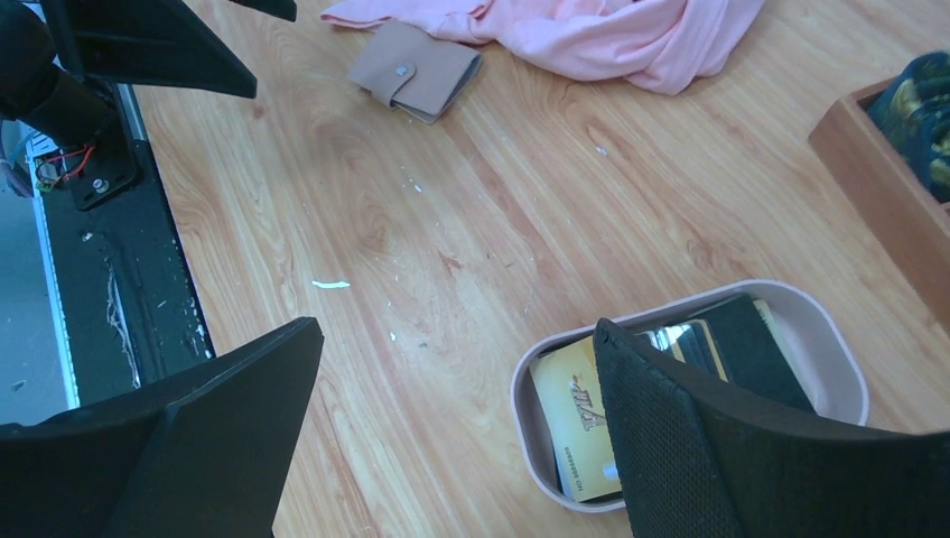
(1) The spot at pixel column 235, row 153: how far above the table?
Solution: 0.0 centimetres
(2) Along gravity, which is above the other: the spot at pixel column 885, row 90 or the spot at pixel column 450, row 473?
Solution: The spot at pixel column 885, row 90
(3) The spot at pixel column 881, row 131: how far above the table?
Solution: 4.8 centimetres
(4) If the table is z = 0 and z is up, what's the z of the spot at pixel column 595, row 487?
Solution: 3.5 centimetres
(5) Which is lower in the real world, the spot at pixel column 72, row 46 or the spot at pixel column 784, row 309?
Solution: The spot at pixel column 784, row 309
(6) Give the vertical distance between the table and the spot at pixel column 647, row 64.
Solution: 3.1 centimetres
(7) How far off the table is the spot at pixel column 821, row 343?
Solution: 2.9 centimetres
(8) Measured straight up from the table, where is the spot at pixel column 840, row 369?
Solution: 3.4 centimetres
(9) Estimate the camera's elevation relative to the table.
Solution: 34.3 centimetres
